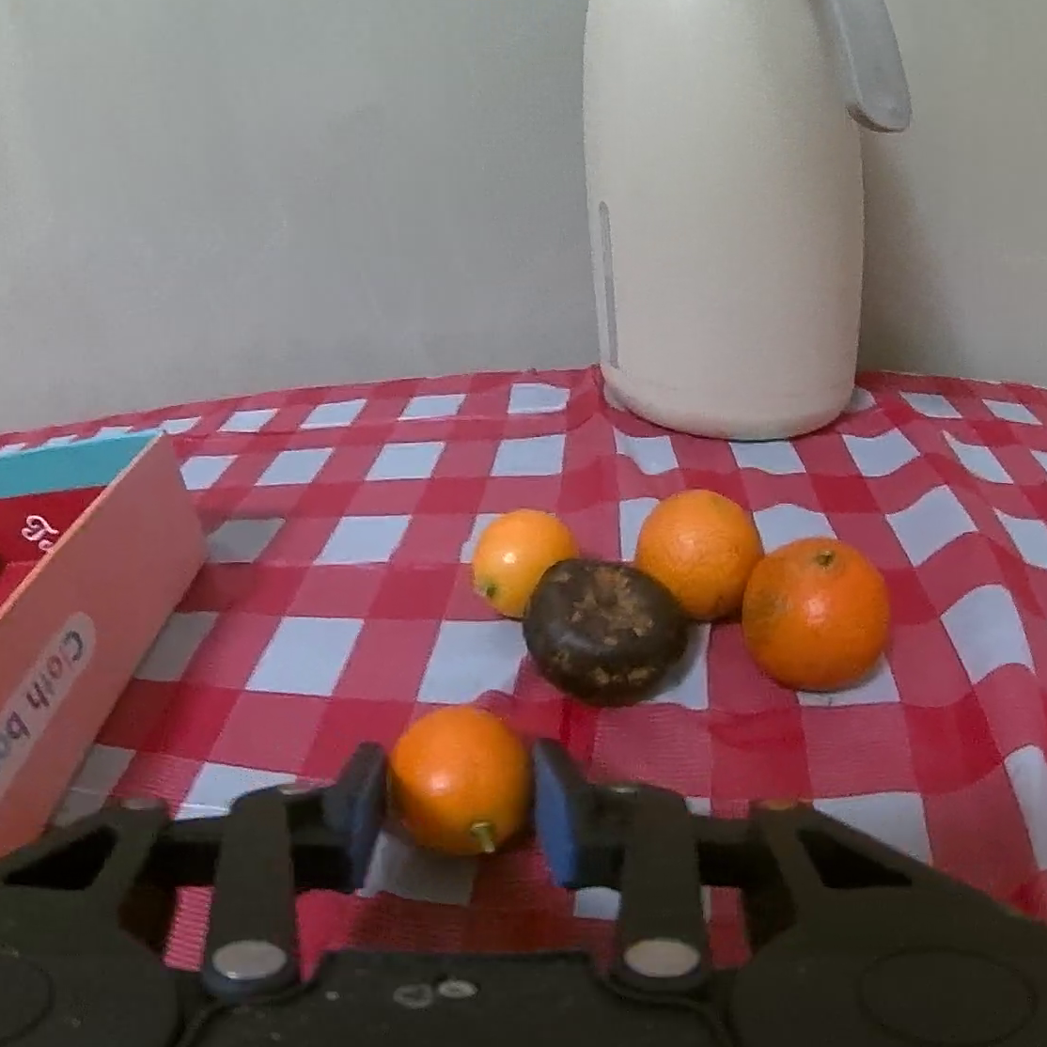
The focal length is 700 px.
[request] What 3D move in camera directions (left/right, up/down, forward/back) takes the dark brown fruit at (603,632) to the position of the tall cream thermos jug at (734,76)?
Options: 7 cm to the right, 20 cm down, 2 cm forward | 7 cm to the left, 20 cm down, 2 cm forward | 7 cm to the right, 20 cm up, 2 cm forward | 7 cm to the left, 20 cm up, 2 cm forward
[reply] 7 cm to the right, 20 cm up, 2 cm forward
[request] Considering the gripper fingers open to 2 cm, is the dark brown fruit at (603,632) too wide to fit between them?
Options: Yes | No
[reply] Yes
[request] State whether the small fruit at (817,602) lies to the right or left of the dark brown fruit at (603,632) as seen in the image.
Options: right | left
[reply] right
[request] The small fruit at (817,602) stays where it is. Does the tall cream thermos jug need to move up or down in the image to get there?
Options: down | up
[reply] down
